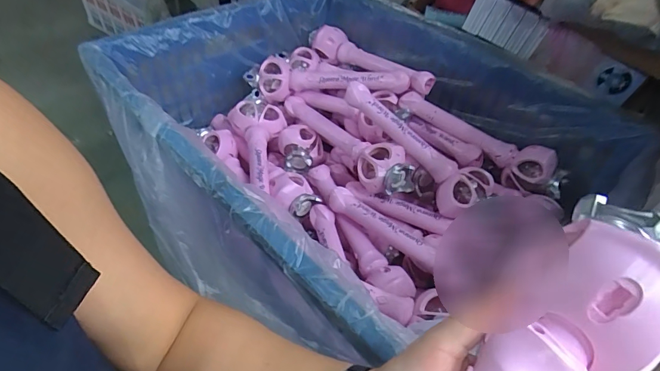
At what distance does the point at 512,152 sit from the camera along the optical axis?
30.51 inches

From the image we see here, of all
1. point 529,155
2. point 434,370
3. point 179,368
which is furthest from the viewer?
point 529,155

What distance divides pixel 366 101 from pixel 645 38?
0.441 m

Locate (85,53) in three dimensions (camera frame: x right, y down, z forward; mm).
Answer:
(-408, -221, 663)

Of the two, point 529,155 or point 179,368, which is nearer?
point 179,368

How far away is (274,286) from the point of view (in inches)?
19.59

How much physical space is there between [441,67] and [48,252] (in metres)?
0.834

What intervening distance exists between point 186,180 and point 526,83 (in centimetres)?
63.3

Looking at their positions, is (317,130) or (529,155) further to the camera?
(317,130)

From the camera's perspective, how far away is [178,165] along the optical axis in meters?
0.517

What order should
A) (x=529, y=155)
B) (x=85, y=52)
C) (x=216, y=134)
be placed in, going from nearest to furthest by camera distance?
(x=85, y=52) < (x=529, y=155) < (x=216, y=134)

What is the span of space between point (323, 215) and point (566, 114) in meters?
0.480

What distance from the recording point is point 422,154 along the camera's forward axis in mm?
753

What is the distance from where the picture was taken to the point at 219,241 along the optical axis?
1.663 feet

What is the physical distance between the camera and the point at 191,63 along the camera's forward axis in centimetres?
81.6

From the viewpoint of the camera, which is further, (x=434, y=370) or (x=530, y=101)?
(x=530, y=101)

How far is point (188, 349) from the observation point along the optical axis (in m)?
0.296

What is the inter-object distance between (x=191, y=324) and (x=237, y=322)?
34mm

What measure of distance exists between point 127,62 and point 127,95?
18.3 cm

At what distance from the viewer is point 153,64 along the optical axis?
762 millimetres

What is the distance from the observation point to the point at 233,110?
0.839 metres

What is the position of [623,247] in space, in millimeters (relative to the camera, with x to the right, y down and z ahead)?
(154, 33, 208)

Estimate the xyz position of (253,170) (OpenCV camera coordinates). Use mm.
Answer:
(-153, -29, 791)
